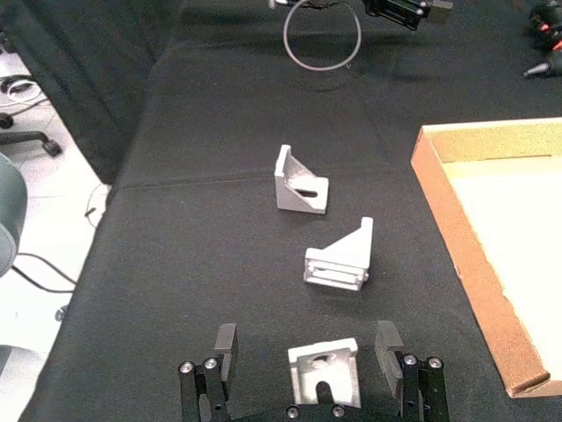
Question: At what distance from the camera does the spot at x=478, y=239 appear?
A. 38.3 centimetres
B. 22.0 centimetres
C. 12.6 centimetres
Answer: B

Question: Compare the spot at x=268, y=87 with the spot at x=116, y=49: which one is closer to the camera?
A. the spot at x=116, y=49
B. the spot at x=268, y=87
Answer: B

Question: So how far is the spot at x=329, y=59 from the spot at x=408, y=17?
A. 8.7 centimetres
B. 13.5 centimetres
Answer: B

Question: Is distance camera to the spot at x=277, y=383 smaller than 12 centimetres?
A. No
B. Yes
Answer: A

